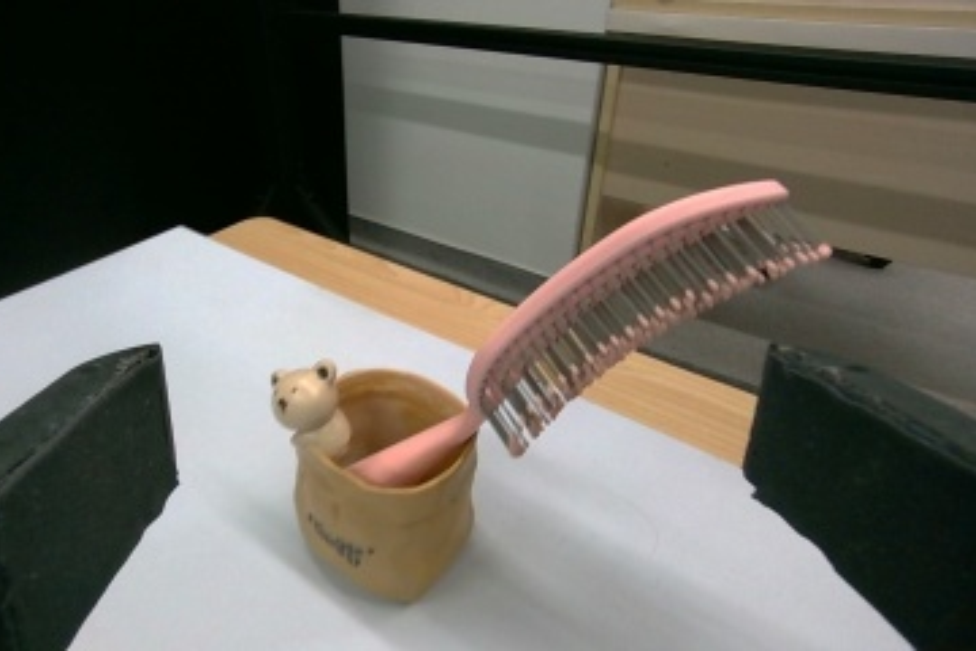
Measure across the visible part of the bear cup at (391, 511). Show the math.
True size ≈ 10.3 cm
Edge pixels: (361, 369), (411, 600)
Size in the image = √((411 - 361)² + (600 - 369)²) = 236 px
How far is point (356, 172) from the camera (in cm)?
181.5
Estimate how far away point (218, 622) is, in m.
0.257
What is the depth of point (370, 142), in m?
1.729
